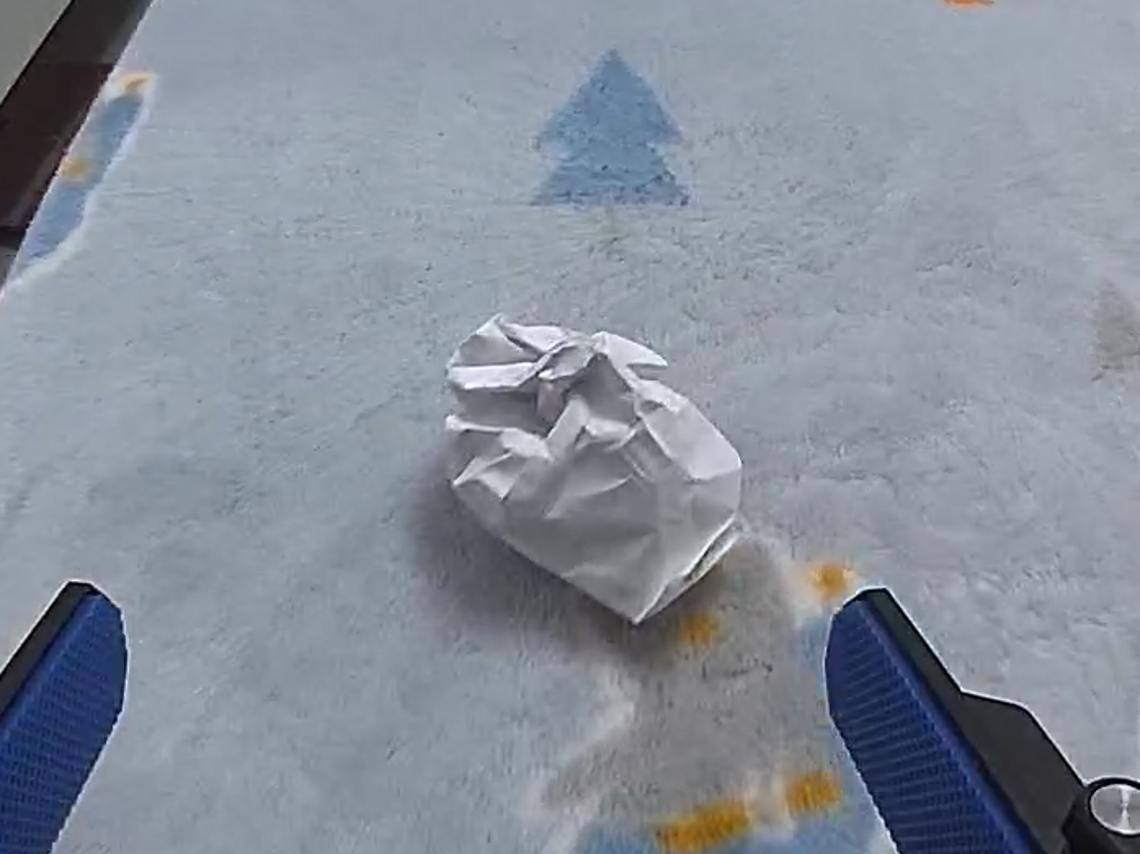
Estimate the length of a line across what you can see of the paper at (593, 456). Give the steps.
Real span ~ 5.3 cm
Endpoints: (450, 368), (733, 543)
Span in the image = sqrt((733 - 450)**2 + (543 - 368)**2) = 333 px
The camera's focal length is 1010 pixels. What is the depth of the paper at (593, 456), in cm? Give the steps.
Distance from the camera = focal length * real span / span in the image = 1010 * 5.3 / 333 = 16.1 cm
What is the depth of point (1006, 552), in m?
0.15
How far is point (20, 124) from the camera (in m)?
0.98
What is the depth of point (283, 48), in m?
0.26
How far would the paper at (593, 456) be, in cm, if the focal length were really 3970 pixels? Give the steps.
Distance from the camera = focal length * real span / span in the image = 3970 * 5.3 / 333 = 63.2 cm
